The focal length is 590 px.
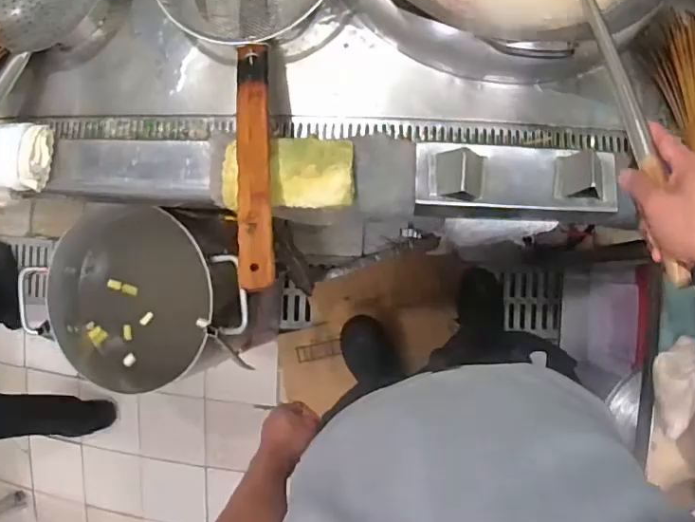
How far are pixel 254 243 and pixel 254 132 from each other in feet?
0.469

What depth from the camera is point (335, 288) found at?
148.1 cm

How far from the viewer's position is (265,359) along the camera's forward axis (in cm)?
147.8

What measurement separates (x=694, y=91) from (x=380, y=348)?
0.982 meters

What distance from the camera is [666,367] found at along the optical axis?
0.658 m

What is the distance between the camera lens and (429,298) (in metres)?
1.428

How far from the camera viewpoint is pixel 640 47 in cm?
71.9

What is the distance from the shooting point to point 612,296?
119.9cm

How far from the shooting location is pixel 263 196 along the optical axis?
0.633 metres

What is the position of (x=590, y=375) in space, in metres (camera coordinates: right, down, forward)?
(0.534, 0.266, 1.205)

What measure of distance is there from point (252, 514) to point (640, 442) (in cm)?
51.5

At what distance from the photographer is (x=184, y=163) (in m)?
0.740

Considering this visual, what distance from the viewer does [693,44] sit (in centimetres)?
64.4

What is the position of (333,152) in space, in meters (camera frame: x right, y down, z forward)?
(-0.017, -0.127, 0.681)

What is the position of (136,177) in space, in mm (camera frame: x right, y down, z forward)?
(-286, -106, 744)

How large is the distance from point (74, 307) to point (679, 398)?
3.216 feet
